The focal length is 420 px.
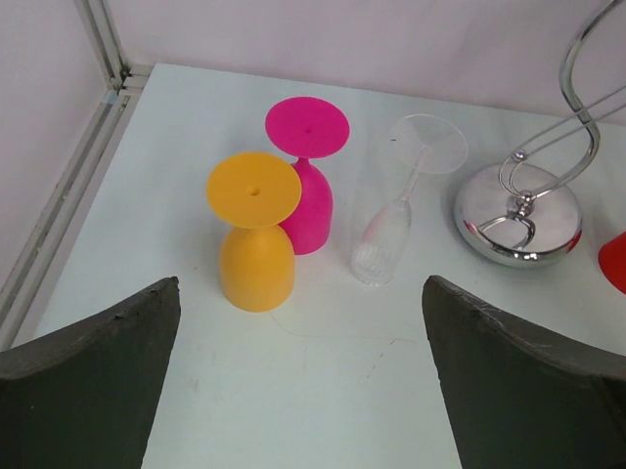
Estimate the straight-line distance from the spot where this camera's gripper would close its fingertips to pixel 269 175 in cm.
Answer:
20.6

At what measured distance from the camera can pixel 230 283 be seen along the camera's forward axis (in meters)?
0.42

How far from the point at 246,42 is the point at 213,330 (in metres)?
0.42

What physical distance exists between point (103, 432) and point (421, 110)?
63.0cm

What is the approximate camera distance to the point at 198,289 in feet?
1.50

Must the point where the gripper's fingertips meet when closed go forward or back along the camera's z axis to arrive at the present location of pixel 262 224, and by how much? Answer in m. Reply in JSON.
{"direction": "forward", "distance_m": 0.169}

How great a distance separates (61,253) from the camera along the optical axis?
47.7 cm

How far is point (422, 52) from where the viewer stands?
1.954ft

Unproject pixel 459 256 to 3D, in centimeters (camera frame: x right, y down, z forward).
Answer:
(17.7, 2.7, 51.3)

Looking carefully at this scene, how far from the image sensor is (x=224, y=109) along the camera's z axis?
60.3 cm

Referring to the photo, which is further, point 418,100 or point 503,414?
point 418,100

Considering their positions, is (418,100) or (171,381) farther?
(418,100)

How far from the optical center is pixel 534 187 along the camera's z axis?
536mm

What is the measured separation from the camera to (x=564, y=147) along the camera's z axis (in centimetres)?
63.0

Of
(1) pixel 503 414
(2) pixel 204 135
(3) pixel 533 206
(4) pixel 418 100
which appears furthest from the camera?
(4) pixel 418 100

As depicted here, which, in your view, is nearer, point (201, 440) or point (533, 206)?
point (201, 440)

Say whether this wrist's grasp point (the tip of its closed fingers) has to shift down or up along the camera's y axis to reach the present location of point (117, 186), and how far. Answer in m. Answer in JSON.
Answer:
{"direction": "up", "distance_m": 0.080}

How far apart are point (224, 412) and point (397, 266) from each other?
236mm

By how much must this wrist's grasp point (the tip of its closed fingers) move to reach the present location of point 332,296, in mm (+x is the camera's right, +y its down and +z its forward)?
(26, 50, 320)

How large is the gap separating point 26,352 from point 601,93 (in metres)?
0.76

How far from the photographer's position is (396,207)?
0.39m

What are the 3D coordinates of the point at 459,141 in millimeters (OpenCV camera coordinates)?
(113, -73, 329)

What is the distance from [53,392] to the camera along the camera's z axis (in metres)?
0.07

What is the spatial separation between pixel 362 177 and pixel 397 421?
301 millimetres

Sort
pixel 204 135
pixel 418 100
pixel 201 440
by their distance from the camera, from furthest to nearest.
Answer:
pixel 418 100
pixel 204 135
pixel 201 440

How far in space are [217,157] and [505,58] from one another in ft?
1.39

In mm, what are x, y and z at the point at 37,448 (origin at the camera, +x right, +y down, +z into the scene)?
(-46, 36, 69)
